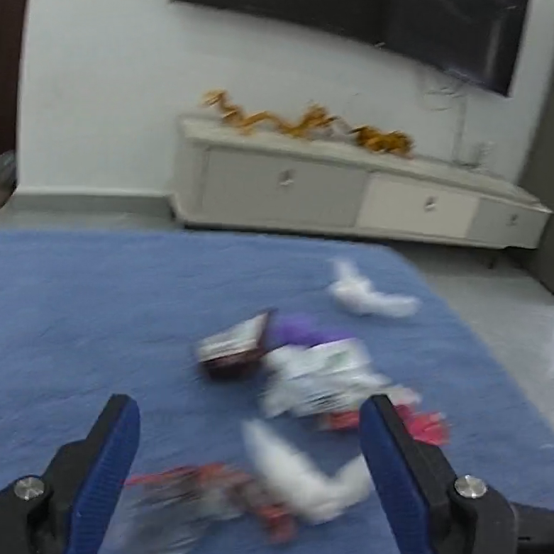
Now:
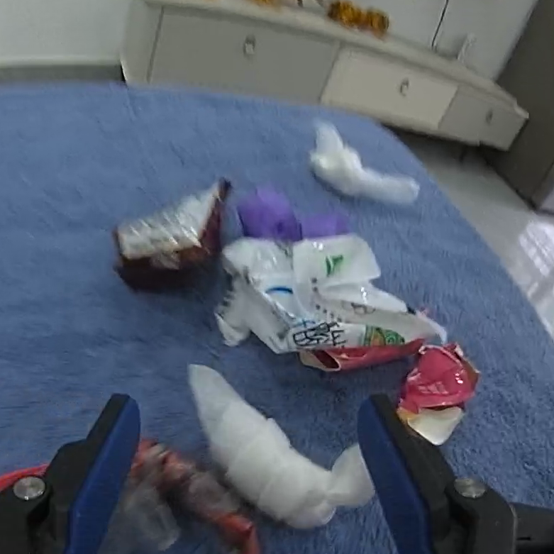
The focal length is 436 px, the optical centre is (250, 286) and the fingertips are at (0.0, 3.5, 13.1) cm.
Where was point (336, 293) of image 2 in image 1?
[339, 376]
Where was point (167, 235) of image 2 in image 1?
[230, 345]
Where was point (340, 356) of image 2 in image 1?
[344, 415]
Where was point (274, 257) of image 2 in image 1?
[302, 356]
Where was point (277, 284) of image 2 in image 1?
[302, 373]
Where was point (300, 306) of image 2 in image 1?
[316, 386]
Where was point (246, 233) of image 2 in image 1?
[285, 342]
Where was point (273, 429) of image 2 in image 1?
[298, 457]
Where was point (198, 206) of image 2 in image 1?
[252, 326]
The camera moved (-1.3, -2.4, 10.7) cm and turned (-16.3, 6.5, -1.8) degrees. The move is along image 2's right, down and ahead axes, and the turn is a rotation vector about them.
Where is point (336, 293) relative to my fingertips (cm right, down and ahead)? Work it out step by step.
In image 1: (339, 376)
Lens distortion: small
Without the rotation = (339, 376) rotated by (16.3, -6.5, 1.8) degrees = (286, 252)
Shift in x = 286 - 336 = -50 px
Pixels from centre = 286 - 250 = 36 px
Depth = (focal length * move right - pixels from centre * move ahead) / shift = (436 * (-1.3) - 36 * 10.7) / (-50) = (-566.8 - 385.2) / (-50) = -952 / (-50) = 19.0 cm
Right of the camera = (x - centre x) * depth / focal length = (336 - 250) * 19.0 / 436 = 3.7 cm
Down from the camera = (y - centre y) * depth / focal length = (293 - 286) * 19.0 / 436 = 0.3 cm
From the fingertips = (right, down, depth) - fingertips = (3.7, 0.3, 19.0) - (0.0, 3.5, 13.1) = (3.7, -3.2, 5.9) cm
Would closing now pinch that exact spot? no
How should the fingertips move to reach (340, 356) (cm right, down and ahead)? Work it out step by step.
In image 1: (344, 415)
Lens distortion: too large to triangulate
Depth by eye: about 19.4 cm
Right of the camera = (x - centre x) * depth / focal length = (340 - 250) * 19.4 / 436 = 4.0 cm
Down from the camera = (y - centre y) * depth / focal length = (356 - 286) * 19.4 / 436 = 3.1 cm
From the fingertips = (right, down, depth) - fingertips = (4.0, 3.1, 19.4) - (0.0, 3.5, 13.1) = (4.0, -0.4, 6.3) cm
Would closing now pinch that exact spot? no
